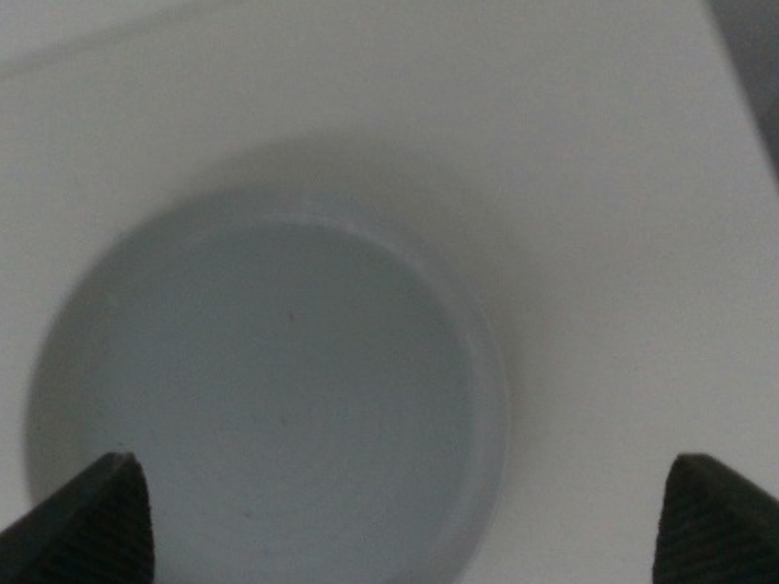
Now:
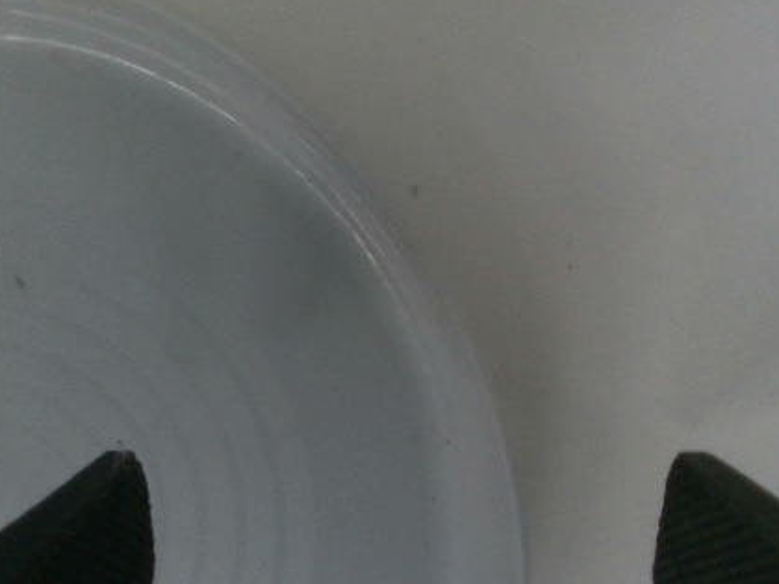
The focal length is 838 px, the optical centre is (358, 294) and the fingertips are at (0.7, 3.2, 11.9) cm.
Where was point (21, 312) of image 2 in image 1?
[289, 330]
